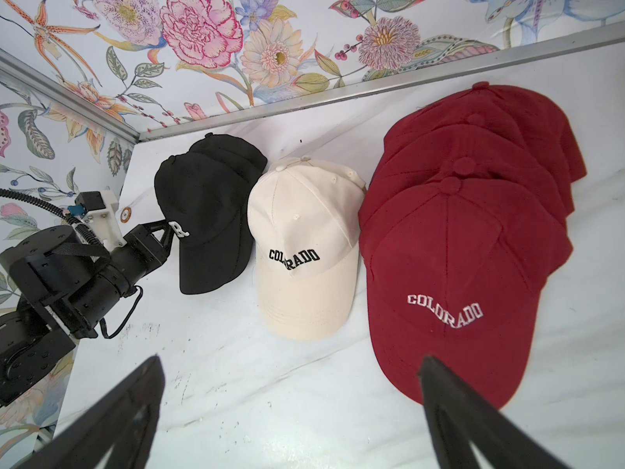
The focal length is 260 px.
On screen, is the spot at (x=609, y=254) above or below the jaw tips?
In the shot, the spot at (x=609, y=254) is above the jaw tips.
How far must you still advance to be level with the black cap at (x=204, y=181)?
Close to 14.2 inches.
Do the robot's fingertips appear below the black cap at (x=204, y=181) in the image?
Yes.
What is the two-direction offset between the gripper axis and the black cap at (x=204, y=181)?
You'd move 5.8 inches left and 1.9 inches down.
